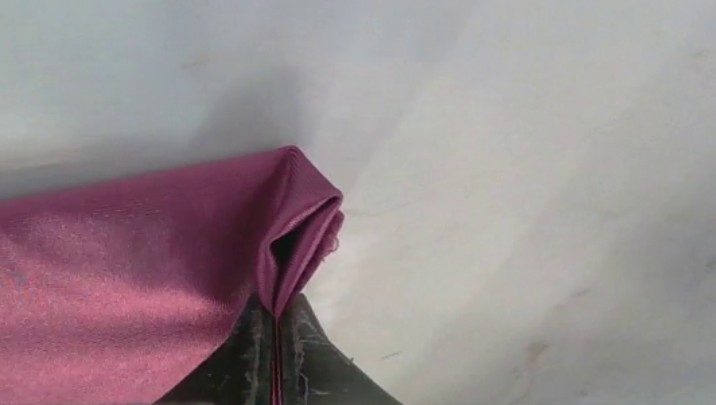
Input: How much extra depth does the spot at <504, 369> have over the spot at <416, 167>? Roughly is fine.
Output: Approximately 78 millimetres.
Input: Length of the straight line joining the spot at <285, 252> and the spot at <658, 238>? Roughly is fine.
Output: It's about 136 millimetres.
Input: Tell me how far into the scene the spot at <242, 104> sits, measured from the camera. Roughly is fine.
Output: Looks like 118 millimetres.
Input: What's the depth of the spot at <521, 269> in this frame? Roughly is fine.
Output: I'd say 188 millimetres.
